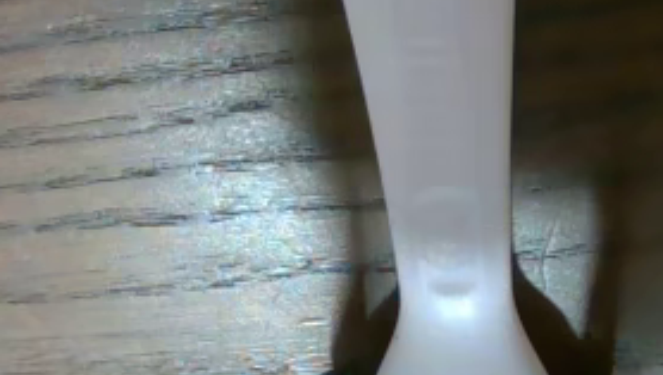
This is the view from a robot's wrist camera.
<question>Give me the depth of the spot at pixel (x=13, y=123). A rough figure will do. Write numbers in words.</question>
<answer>eighty-nine millimetres</answer>
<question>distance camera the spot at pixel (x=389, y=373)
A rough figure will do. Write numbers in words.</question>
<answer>ninety-four millimetres</answer>
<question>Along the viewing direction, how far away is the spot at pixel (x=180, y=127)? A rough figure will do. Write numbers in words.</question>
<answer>eighty-five millimetres</answer>
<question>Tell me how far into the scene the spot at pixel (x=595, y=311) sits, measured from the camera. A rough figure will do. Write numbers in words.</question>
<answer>eighty-six millimetres</answer>
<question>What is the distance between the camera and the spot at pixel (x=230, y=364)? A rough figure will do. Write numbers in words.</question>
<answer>one hundred two millimetres</answer>
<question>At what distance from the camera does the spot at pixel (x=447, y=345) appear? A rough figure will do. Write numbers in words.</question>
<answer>ninety millimetres</answer>
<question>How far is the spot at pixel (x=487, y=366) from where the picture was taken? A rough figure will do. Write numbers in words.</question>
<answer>eighty-nine millimetres</answer>
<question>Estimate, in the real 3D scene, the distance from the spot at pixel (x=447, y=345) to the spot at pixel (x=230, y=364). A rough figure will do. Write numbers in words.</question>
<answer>twenty-nine millimetres</answer>
